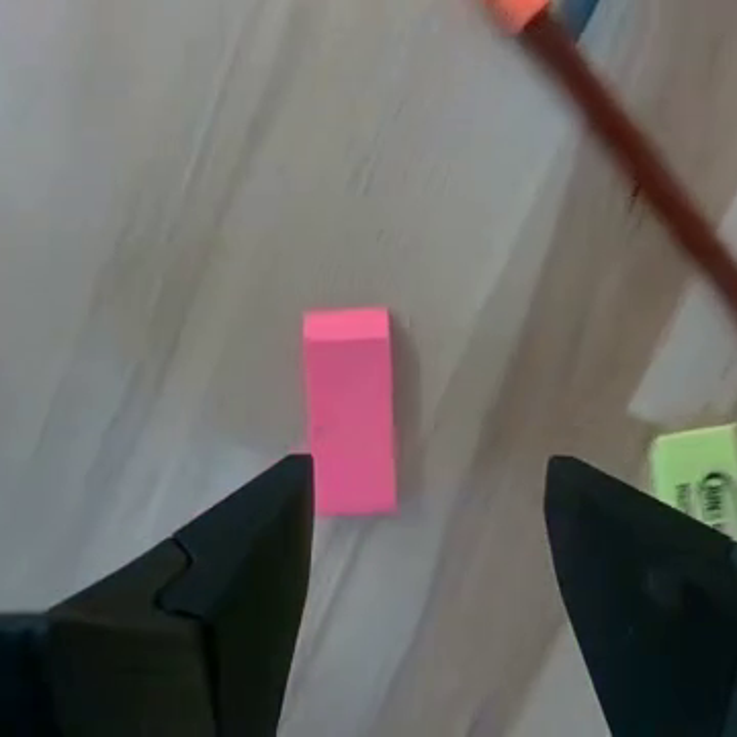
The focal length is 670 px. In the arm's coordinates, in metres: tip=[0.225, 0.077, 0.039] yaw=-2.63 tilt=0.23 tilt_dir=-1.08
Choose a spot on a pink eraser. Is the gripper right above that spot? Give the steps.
Pink eraser: at (347, 334)
Where the gripper would land: (422, 423)
Error right in the image: about -0.018 m
Error up in the image: about 0.023 m
Image right, in the arm's axes = (cos(yaw), sin(yaw)) = (cos(-2.63), sin(-2.63)) = (-0.872, -0.490)
Image up, in the arm's axes = (-sin(yaw), cos(yaw)) = (0.490, -0.872)
Move = error right * image right + error up * image up = -0.018 * (-0.872, -0.490) + 0.023 * (0.490, -0.872) = (0.027, -0.011) m
Target = tip + move = (0.225, 0.077) + (0.027, -0.011) = (0.252, 0.066) m
Length of the move = sqrt(0.027^2 + (-0.011)^2) = 0.029 m
Lined up (within 0.02 m)? 0.029 >= 0.02, so no
